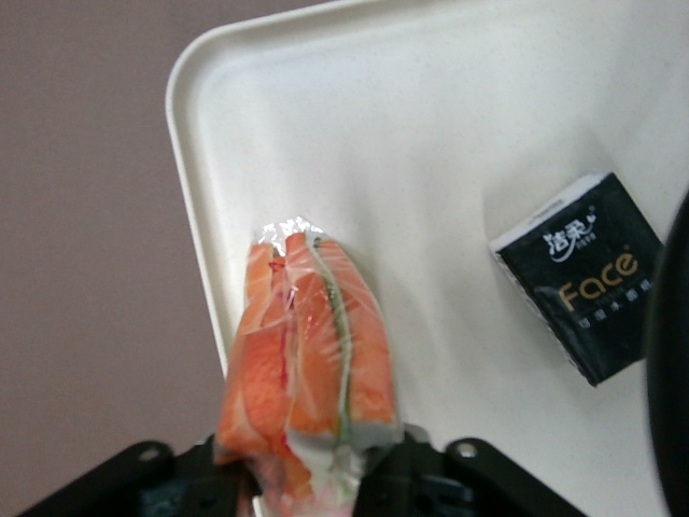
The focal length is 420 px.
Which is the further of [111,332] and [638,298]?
[111,332]

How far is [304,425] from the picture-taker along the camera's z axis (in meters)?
0.11

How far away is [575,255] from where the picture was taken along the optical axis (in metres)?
0.16

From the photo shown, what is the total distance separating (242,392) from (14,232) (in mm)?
182

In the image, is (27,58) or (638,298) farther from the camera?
(27,58)

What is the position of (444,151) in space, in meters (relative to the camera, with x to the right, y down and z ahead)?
(0.042, -0.048, 0.186)

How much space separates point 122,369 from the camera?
0.720ft

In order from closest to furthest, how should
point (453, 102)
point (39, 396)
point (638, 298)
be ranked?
1. point (638, 298)
2. point (453, 102)
3. point (39, 396)

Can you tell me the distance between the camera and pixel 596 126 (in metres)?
0.18

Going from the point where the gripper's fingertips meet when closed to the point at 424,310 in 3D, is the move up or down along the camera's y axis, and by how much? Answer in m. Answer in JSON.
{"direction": "up", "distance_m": 0.029}

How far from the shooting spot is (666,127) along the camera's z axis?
17.6cm

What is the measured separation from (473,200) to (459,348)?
70 mm

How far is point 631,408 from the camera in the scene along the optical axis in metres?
0.20

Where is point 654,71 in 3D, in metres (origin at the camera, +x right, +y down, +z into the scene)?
(0.129, -0.079, 0.173)

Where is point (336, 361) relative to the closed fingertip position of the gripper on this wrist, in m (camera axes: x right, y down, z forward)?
(0.006, -0.023, -0.033)

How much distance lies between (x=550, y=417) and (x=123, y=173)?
24.1 cm

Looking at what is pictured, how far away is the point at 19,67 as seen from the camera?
0.20m

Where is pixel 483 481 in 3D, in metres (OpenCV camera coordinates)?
(0.029, 0.049, 0.090)

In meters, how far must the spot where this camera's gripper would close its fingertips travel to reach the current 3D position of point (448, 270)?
0.08

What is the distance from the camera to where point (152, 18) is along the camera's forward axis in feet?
0.62

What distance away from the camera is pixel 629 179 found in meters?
0.18

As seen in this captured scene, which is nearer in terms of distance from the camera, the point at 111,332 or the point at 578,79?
the point at 578,79

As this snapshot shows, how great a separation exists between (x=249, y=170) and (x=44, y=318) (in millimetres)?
139

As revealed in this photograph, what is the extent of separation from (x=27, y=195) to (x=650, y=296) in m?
0.29

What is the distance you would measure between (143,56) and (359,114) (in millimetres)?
106

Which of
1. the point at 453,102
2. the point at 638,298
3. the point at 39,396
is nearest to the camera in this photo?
the point at 638,298

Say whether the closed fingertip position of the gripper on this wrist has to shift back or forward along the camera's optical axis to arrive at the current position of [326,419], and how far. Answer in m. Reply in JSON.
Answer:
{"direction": "back", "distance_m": 0.047}
